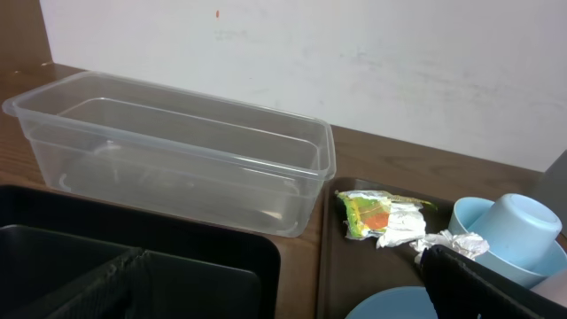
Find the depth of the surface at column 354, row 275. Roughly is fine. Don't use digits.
two hundred ninety-nine millimetres
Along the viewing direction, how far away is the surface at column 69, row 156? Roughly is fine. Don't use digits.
two hundred eighty-nine millimetres
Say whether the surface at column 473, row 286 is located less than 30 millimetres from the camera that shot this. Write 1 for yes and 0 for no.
0
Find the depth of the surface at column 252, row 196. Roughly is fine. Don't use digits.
two hundred ninety-four millimetres
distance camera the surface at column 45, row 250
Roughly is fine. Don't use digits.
two hundred fifty-five millimetres
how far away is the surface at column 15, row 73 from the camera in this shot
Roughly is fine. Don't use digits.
five hundred thirty-five millimetres
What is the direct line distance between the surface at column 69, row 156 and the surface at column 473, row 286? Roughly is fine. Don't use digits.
three hundred forty-seven millimetres
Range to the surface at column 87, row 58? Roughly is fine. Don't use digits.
six hundred ten millimetres
